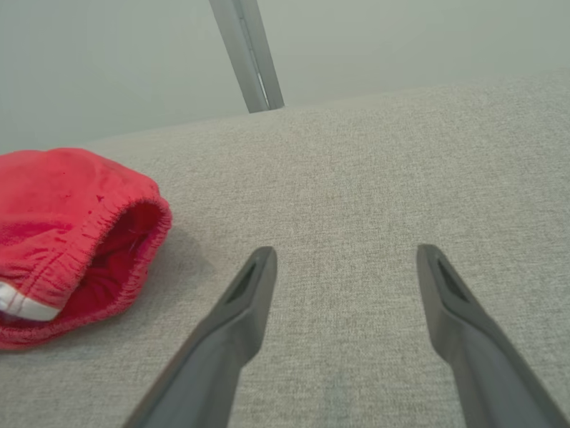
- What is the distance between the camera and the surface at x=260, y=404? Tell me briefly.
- It's 135 millimetres away.
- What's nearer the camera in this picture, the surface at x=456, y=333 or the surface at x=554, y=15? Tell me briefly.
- The surface at x=456, y=333, by the look of it.
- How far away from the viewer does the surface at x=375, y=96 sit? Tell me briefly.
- Roughly 327 millimetres.
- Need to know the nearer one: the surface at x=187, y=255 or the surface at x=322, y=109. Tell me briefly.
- Going with the surface at x=187, y=255.
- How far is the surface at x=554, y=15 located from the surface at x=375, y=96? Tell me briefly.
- approx 410 millimetres
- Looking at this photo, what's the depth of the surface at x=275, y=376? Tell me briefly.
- Somewhere near 142 millimetres.
